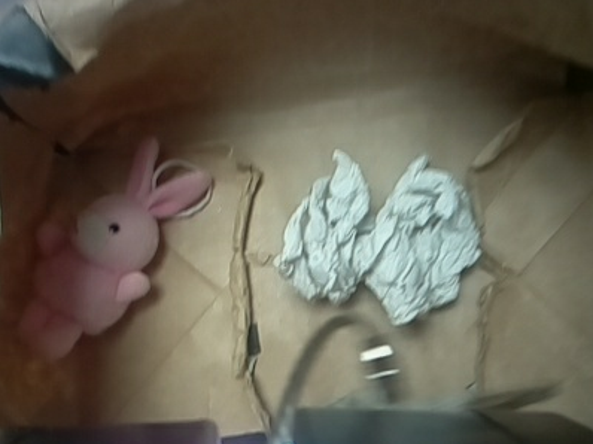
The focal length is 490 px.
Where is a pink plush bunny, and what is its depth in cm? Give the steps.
Position in the image: (90, 274)
Endpoints: (20, 329), (182, 176)
Apparent span = sqrt((182 - 20)^2 + (329 - 176)^2) = 223 px
Real span: about 9.9 cm
Depth = focal length * real span / apparent span = 490 * 9.9 / 223 = 21.8 cm
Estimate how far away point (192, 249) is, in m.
0.233
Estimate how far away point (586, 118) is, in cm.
19.4
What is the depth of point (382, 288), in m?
0.191
